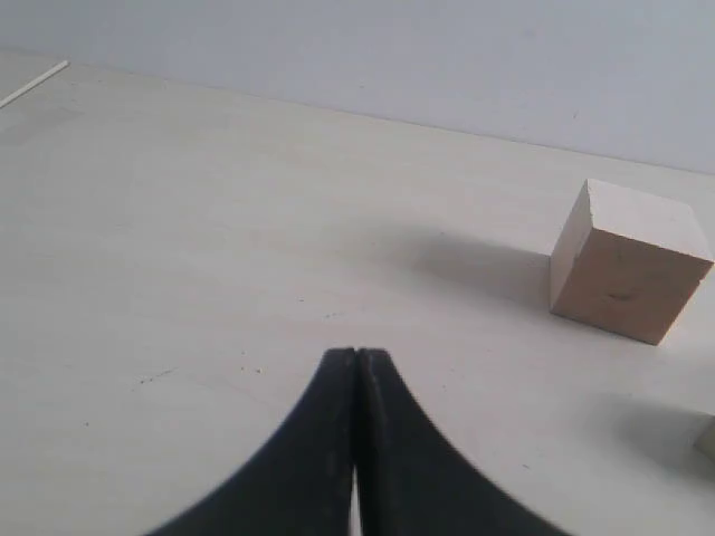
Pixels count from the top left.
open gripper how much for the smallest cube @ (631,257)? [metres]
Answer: 0.105 metres
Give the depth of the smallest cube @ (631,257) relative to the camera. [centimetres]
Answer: 37.5 centimetres
